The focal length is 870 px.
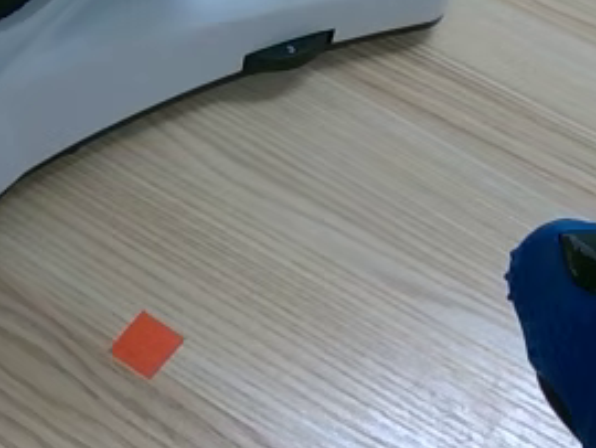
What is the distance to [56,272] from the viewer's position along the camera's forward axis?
1.039 ft

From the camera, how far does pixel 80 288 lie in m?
0.32

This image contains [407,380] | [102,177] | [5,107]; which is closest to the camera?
[5,107]

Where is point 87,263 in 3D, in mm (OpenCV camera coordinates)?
(-79, 15, 320)

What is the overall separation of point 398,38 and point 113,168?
0.15m

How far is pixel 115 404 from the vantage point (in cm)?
29.3

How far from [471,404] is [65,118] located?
179 mm

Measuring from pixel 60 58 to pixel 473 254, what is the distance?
17.4 cm

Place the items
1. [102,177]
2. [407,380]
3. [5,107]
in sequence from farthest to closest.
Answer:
1. [102,177]
2. [407,380]
3. [5,107]

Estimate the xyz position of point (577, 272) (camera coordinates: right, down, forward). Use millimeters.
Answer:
(34, 6, 106)

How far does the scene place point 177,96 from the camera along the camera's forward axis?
34.8 cm

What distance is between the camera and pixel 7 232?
0.32 m

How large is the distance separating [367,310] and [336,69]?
0.12 m

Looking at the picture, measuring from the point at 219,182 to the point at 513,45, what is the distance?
163 mm

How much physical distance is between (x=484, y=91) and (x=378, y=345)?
13.9 cm

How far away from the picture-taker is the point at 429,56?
40.1cm

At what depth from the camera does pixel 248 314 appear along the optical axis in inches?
12.54

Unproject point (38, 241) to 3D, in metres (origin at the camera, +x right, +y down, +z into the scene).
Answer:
(-0.098, 0.007, 0.322)

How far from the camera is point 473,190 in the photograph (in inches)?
14.29

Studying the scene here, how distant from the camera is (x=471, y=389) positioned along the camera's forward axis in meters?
0.32

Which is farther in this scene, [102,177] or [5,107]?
[102,177]

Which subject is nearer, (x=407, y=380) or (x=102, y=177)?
(x=407, y=380)
